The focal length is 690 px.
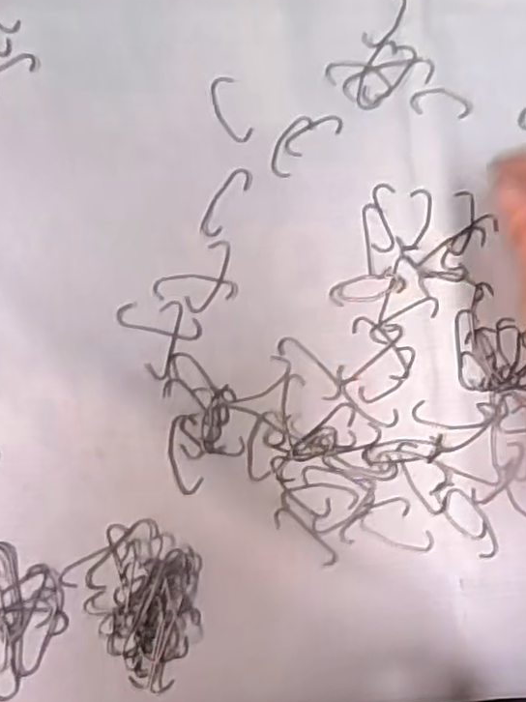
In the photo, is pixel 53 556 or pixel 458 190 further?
pixel 458 190

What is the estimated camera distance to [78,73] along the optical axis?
0.38m

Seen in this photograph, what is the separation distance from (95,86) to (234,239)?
4.28 inches

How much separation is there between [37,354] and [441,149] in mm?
241

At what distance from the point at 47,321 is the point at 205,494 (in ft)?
0.39

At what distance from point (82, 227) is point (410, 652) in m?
0.28

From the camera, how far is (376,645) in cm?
33.3

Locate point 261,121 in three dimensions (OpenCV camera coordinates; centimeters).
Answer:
(0.0, -12.2, 38.1)

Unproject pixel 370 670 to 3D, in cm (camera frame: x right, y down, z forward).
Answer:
(5.4, 16.0, 33.1)

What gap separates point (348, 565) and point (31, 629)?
16.0 centimetres

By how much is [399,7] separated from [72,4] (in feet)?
0.58

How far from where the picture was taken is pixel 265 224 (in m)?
0.37

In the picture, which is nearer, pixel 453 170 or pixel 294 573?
pixel 294 573

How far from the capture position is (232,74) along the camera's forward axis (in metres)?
0.38

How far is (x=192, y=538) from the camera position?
0.34m

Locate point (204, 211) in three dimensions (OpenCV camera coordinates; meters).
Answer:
(-0.030, -0.073, 0.373)

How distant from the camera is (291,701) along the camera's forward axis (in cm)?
33.3

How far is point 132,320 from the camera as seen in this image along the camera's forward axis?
14.24 inches

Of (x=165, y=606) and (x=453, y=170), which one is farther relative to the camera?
(x=453, y=170)

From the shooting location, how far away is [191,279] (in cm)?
36.7

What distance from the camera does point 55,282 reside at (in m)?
0.36
